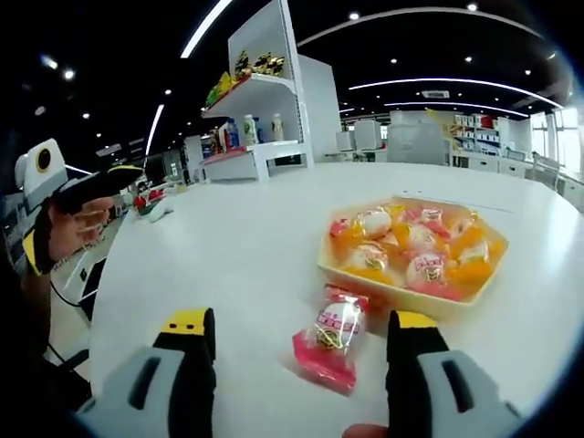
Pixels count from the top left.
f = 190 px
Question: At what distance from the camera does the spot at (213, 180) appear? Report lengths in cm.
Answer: ~123.9 cm

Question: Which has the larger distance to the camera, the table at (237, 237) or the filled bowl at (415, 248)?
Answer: the table

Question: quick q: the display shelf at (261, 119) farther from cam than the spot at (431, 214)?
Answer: yes

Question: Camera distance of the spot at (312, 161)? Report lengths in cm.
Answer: ~107.8 cm

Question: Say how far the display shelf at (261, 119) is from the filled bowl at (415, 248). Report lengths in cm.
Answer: ~120.7 cm

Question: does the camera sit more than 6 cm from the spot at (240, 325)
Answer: yes

